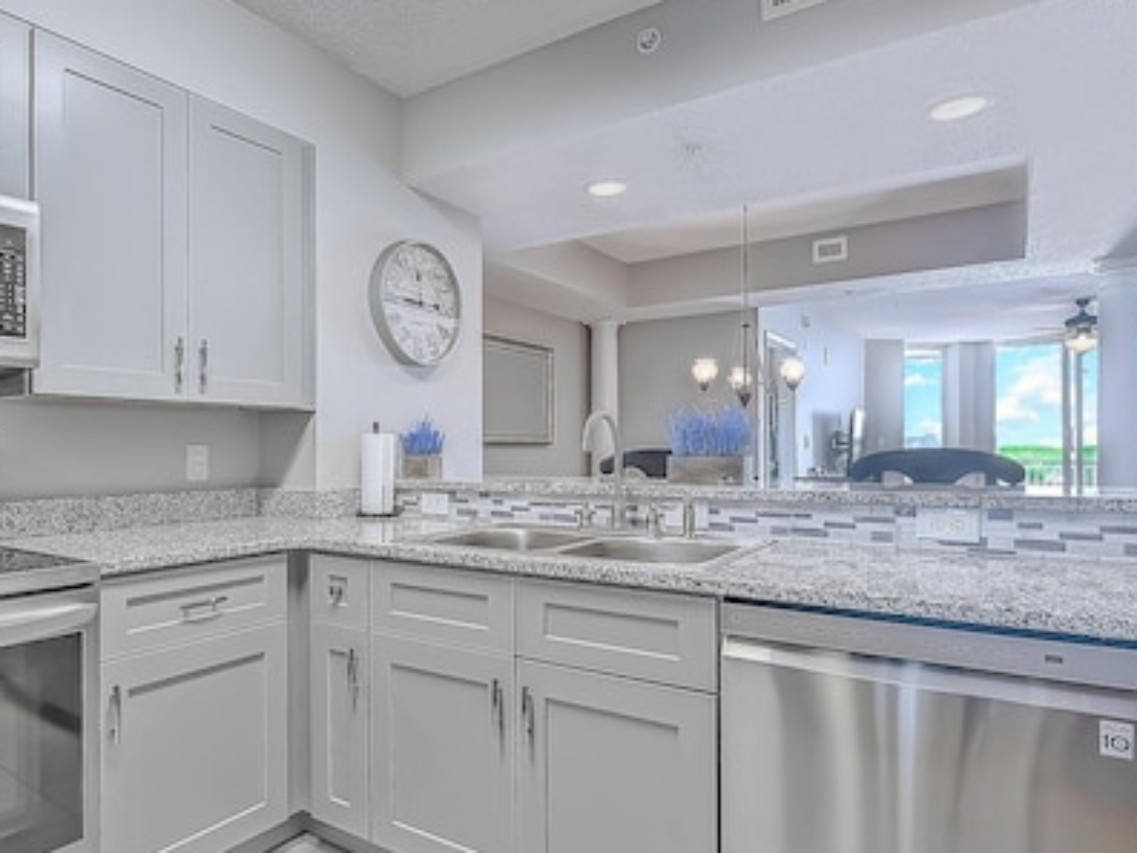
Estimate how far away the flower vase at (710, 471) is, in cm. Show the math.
Opposite edges: (666, 470), (745, 471)
True size ≈ 25.4 cm
Apparent size = √((745 − 666)² + (471 − 470)²) = 79 px
Focal length ≈ 740 px
Distance = focal length × true size ÷ apparent size = 740 × 25.4 ÷ 79 = 237.9 cm
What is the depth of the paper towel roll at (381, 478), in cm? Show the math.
Opposite edges: (380, 431), (377, 516)
True size ≈ 31.4 cm
Apparent size = √((380 − 377)² + (516 − 431)²) = 85 px
Distance = focal length × true size ÷ apparent size = 740 × 31.4 ÷ 85 = 273.4 cm
